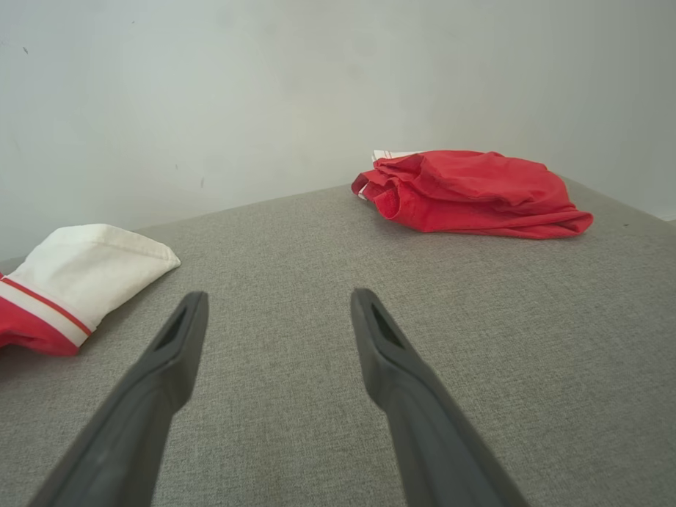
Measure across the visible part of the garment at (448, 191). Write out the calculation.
True size ≈ 19.3 cm
Endpoints: (352, 185), (568, 199)
Size in pixels = √((568 - 352)² + (199 - 185)²) = 216 px
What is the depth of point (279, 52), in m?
0.509
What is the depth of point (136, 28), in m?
0.477
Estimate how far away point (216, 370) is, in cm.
21.8
